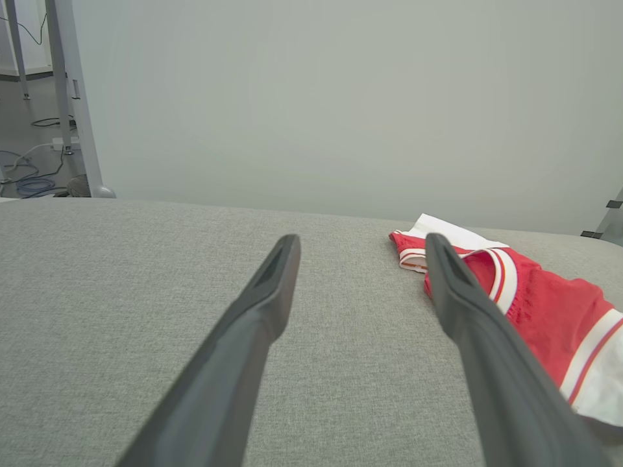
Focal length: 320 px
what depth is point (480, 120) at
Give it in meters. 0.603m.
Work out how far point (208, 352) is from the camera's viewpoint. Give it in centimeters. 6.9cm.
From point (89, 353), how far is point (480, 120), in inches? 27.4in.
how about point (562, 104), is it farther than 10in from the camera Yes.
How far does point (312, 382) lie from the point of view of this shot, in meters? 0.236m.
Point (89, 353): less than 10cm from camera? No.
